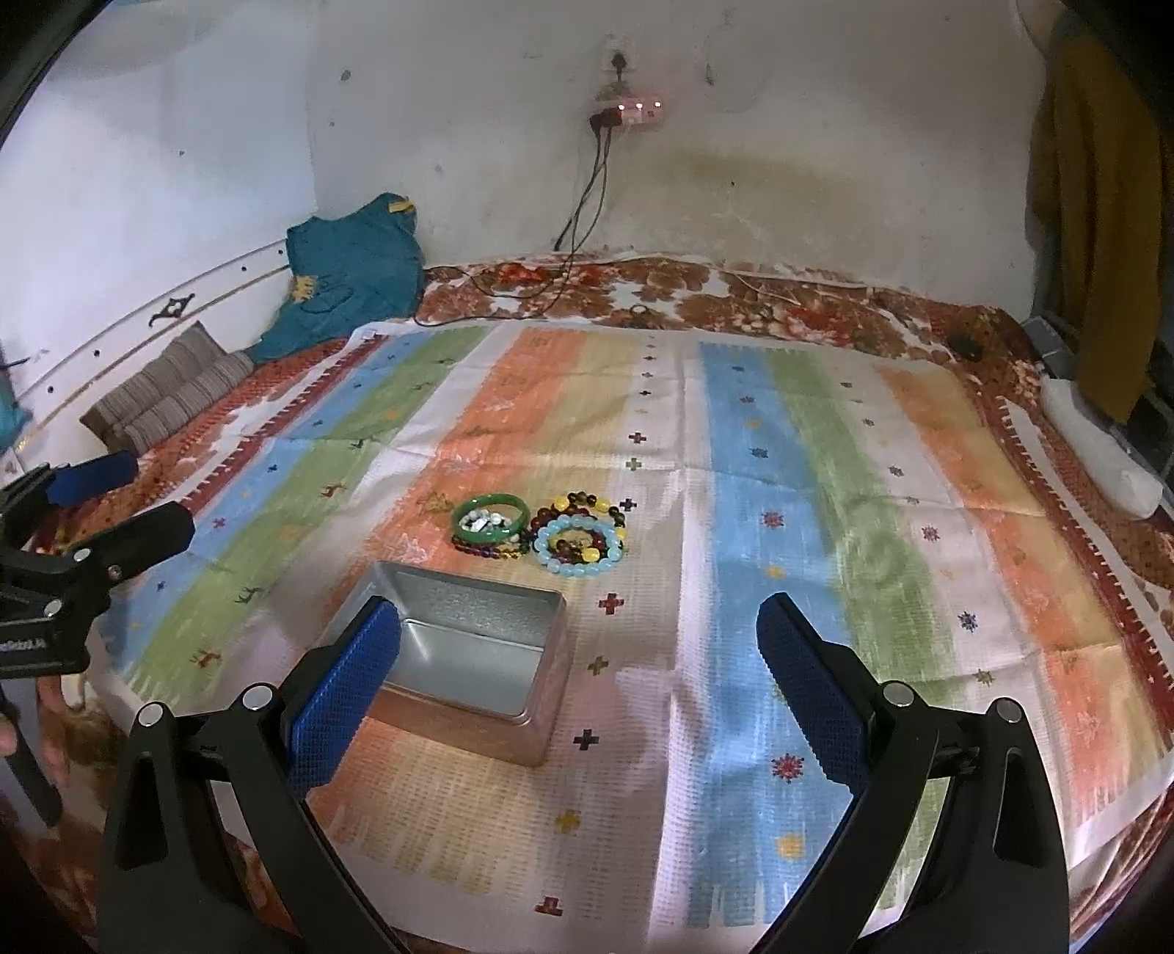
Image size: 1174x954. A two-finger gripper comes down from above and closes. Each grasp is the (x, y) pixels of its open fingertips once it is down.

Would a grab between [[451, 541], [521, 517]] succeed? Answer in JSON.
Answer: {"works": false, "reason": "slips"}

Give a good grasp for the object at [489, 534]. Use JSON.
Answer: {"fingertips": [[464, 554], [506, 507]]}

